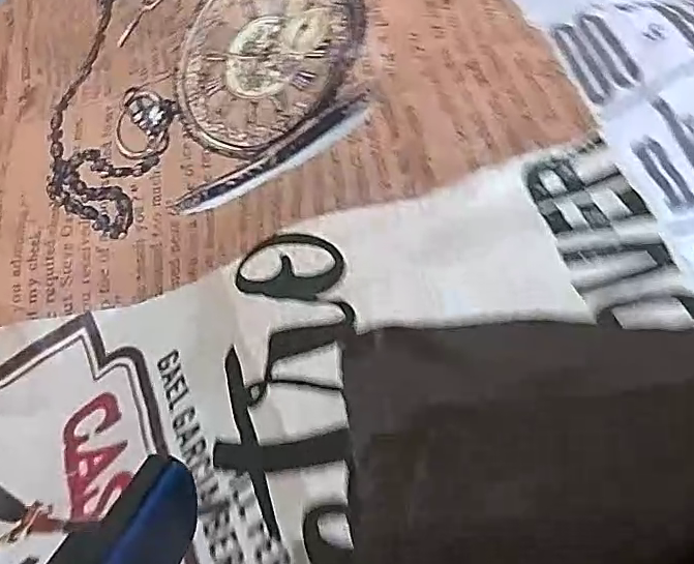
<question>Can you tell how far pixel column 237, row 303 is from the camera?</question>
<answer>Approximately 28.4 cm.</answer>
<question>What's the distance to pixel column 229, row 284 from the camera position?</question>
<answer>About 29.8 cm from the camera.</answer>
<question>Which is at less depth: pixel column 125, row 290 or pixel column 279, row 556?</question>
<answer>It looks like pixel column 279, row 556 is nearer.</answer>
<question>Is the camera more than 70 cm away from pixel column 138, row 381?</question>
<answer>no</answer>
